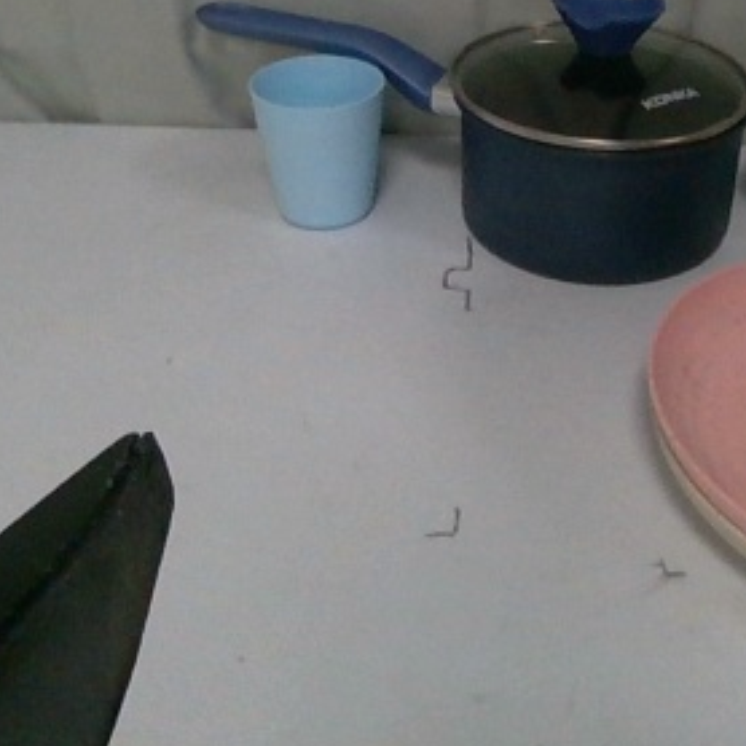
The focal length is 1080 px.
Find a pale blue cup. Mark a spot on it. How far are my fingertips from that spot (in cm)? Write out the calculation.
Where the fingertips would meet: at (578, 445), depth ≈ 10.2 cm
Pale blue cup: at (315, 103), depth ≈ 63.2 cm
Ahead = object depth - fingertip depth = 63.2 - 10.2 = 53.0 cm
Right of the fingertips ≈ -10.9 cm
Down from the fingertips ≈ -9.0 cm
Straight-line distance = √(ahead² + right² + down²) = √(53.0² + (-10.9)² + (-9.0)²) = 54.9 cm
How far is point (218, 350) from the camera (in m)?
0.53
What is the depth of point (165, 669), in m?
0.37
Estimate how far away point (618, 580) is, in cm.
40.6
